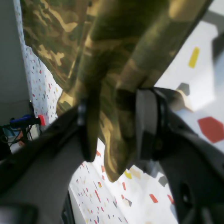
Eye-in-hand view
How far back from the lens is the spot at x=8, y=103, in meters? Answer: 0.612 meters.
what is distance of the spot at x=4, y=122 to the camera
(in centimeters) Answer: 63.7 centimeters.
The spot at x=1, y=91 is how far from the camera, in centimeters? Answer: 57.9 centimeters.
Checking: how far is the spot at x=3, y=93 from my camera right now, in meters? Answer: 0.589 meters.
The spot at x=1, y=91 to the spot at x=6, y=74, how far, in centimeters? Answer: 6.0 centimeters.
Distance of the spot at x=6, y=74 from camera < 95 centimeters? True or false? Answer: True.
